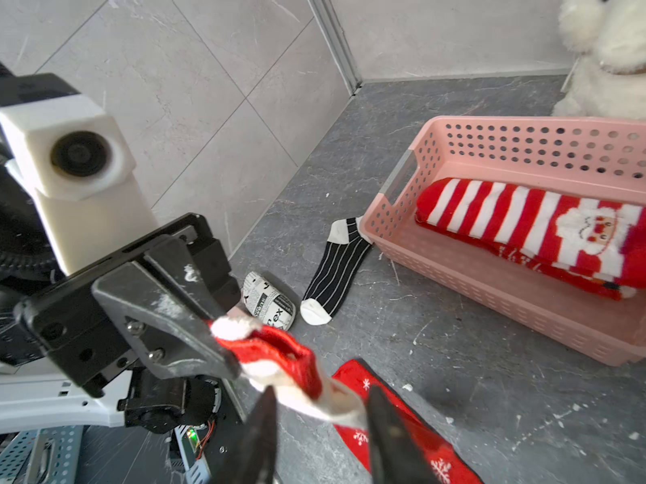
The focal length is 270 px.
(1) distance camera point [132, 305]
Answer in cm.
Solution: 12.1 centimetres
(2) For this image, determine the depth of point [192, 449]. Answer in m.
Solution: 0.450 metres
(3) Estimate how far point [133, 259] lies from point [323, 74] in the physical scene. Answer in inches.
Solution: 29.6 inches
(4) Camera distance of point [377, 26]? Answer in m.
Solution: 0.620 metres
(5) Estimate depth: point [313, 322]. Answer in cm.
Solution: 44.0 centimetres
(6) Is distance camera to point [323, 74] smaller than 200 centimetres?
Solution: yep
